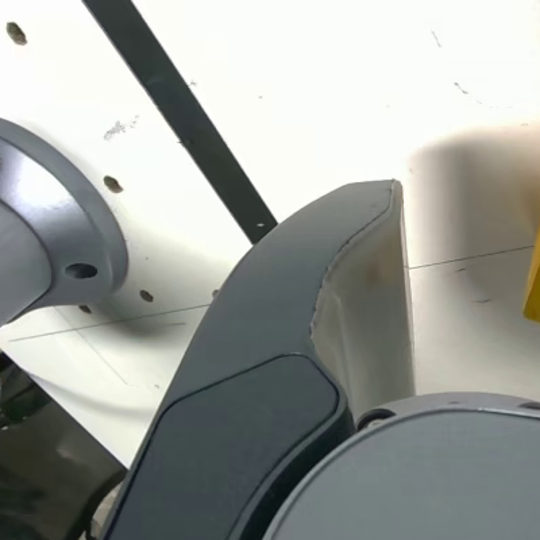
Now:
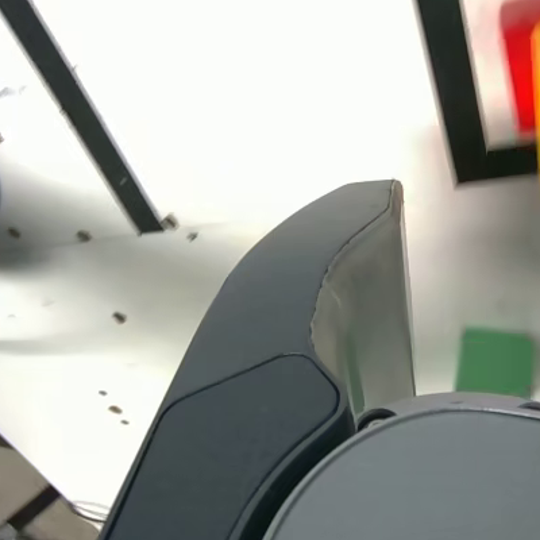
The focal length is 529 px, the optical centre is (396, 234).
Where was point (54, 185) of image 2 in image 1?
[184, 237]
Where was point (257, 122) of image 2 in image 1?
[446, 118]
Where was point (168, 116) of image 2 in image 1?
[316, 129]
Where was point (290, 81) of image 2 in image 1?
[501, 44]
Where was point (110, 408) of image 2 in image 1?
hidden
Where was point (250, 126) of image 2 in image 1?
[435, 126]
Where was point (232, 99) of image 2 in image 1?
[408, 88]
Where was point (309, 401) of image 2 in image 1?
on the gripper
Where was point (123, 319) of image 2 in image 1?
hidden
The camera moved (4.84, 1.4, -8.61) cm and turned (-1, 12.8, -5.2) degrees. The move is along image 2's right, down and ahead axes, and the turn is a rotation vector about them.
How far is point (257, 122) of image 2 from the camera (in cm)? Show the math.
In image 1: (446, 118)
Lens distortion: small
Corrected for the turn = (446, 118) rotated by (1, -12.8, 5.2) degrees = (338, 108)
Parallax in x = 338 - 257 = 81 px
Pixels from centre = 338 - 396 = -58 px
Depth = (focal length · move right - pixels from centre · move ahead) / parallax = (529 · 4.84 - (-58) · (-8.61)) / 81 = (2560.36 - 499.38) / 81 = 2060.98 / 81 = 25.4 cm
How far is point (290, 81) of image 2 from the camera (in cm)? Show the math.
In image 1: (501, 44)
Lens distortion: small
Corrected for the turn = (501, 44) rotated by (1, -12.8, 5.2) degrees = (399, 43)
Parallax in x = 399 - 290 = 109 px
Pixels from centre = 399 - 396 = 3 px
Depth = (focal length · move right - pixels from centre · move ahead) / parallax = (529 · 4.84 - 3 · (-8.61)) / 109 = (2560.36 - (-25.83)) / 109 = 2586.19 / 109 = 23.7 cm
